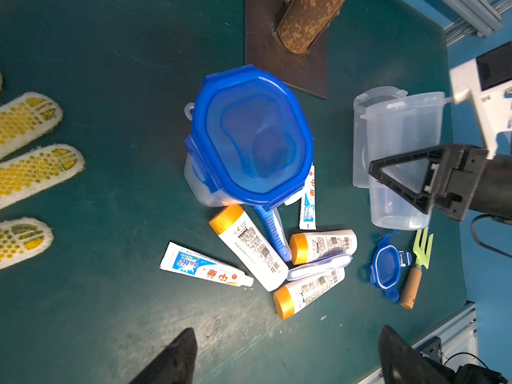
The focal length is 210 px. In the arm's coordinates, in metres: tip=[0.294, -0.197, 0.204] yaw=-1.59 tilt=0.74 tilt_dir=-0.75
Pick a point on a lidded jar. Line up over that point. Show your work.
Lidded jar: pixel (250, 136)
Going straight down, the gripper lands at: (206, 263)
Offset right in the picture ≈ 0.003 m
Offset up in the picture ≈ 0.099 m
Picture right, in the arm's axes = (cos(yaw), sin(yaw)) = (cos(-1.59), sin(-1.59)) = (-0.019, -1.000)
Picture up, in the arm's axes = (-sin(yaw), cos(yaw)) = (1.000, -0.019)
Move = offset right × picture right + offset up × picture up = 0.003 × (-0.019, -1.000) + 0.099 × (1.000, -0.019) = (0.099, -0.005) m
New position = tip + move = (0.294, -0.197) + (0.099, -0.005) = (0.393, -0.202) m
Distance to move = √(0.099² + (-0.005)²) = 0.099 m
Already lined up (within 0.02 m)? 0.099 ≥ 0.02, so no
